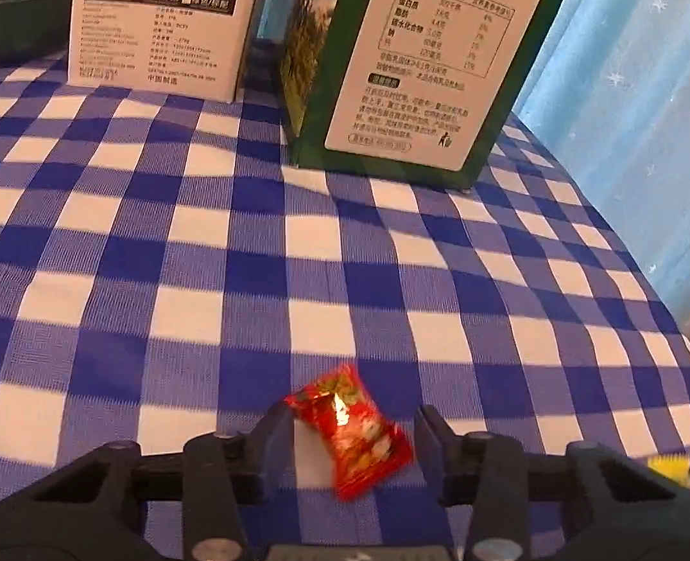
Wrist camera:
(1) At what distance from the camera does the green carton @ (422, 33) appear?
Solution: 9.2in.
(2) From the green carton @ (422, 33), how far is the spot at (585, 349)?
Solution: 7.7in.
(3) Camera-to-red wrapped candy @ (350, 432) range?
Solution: 6.3in.
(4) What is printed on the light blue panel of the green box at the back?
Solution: The panel on the green box is white or pale pink rather than light blue, and it has Chinese text and a table printed on it.
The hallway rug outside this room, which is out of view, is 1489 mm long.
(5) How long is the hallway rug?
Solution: The hallway rug is 1489 mm long.
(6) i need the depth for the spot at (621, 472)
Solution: 3.0in.
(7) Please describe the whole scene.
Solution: A black two-fingered gripper is positioned over a small red wrapped item on a table covered with a blue and white checked cloth. Two boxes with Chinese text stand at the back, and a blue curtain hangs on the right. Part of something yellow shows at the right edge.
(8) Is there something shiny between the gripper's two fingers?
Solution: Yes, a small item in a shiny wrapper is lying between them.
